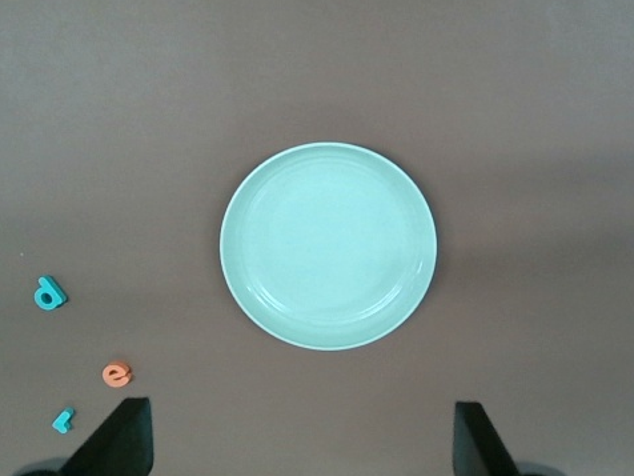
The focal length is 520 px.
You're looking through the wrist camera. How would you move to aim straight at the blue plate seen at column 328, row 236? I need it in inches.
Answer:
0.0 inches right and 0.4 inches up.
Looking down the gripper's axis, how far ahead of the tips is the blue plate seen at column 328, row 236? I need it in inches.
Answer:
Around 13.0 inches.
